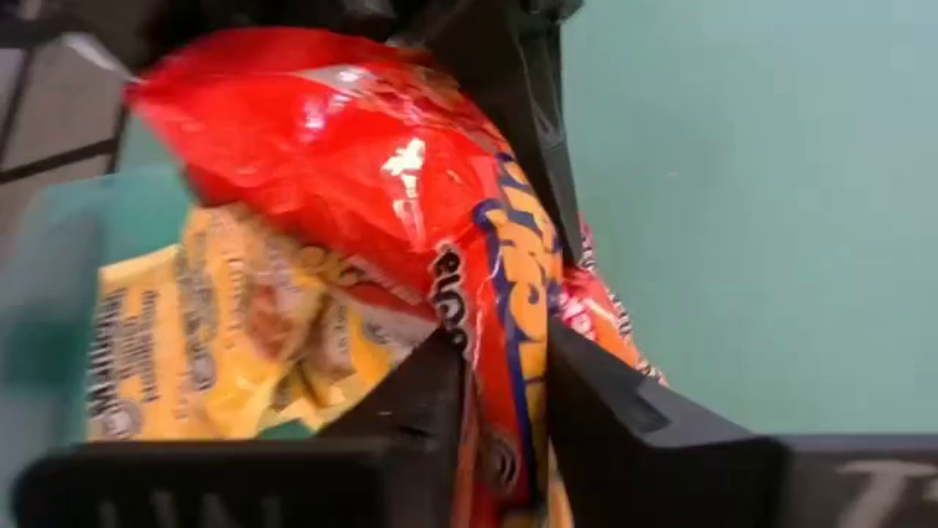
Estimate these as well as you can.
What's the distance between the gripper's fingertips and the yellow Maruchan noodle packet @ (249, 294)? 16.0 cm.
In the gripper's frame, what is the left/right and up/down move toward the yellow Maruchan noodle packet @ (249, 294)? 11.3 cm to the left, 3.4 cm down.
